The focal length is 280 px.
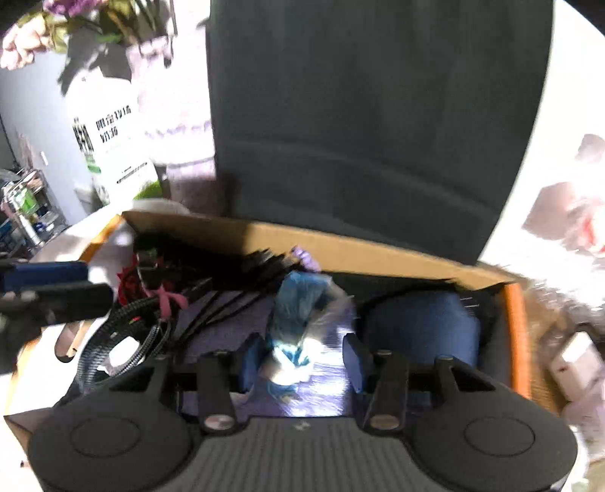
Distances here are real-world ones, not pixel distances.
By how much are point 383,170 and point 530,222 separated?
213 mm

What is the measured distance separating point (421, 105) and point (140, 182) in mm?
334

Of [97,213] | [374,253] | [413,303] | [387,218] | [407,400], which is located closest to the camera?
[407,400]

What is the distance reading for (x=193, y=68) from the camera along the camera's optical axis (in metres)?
0.200

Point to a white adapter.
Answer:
[579, 360]

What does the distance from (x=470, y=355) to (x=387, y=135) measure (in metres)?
0.149

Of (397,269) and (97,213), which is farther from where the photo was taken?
(97,213)

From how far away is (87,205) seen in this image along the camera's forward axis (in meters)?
0.822

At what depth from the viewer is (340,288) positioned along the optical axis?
0.174 m

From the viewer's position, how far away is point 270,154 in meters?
0.225

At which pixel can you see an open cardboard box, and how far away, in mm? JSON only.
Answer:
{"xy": [340, 252], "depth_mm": 178}

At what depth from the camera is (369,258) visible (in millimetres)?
173

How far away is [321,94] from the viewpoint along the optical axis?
173 mm

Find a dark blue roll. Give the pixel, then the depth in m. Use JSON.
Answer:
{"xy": [420, 326], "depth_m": 0.139}

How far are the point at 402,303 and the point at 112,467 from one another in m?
0.152

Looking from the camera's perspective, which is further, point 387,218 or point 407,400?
point 387,218

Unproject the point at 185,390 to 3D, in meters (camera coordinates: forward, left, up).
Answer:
(0.077, 0.037, -0.037)

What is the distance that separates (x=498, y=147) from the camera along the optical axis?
0.131 m

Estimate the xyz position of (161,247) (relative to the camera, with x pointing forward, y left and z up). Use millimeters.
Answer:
(206, 115, 20)

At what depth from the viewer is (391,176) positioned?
0.191m
